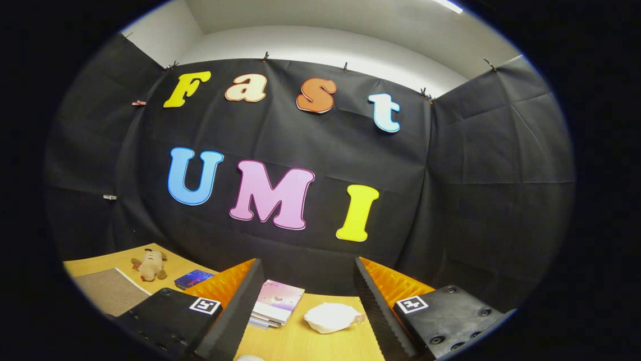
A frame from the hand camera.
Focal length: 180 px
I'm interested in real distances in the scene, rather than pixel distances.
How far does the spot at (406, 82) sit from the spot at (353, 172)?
89.3 cm
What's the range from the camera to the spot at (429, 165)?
94.8 cm
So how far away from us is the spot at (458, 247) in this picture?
61.4 cm
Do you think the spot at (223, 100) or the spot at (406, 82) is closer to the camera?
The spot at (223, 100)
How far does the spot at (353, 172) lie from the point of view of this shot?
87.7 cm
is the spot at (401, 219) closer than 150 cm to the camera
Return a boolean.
True
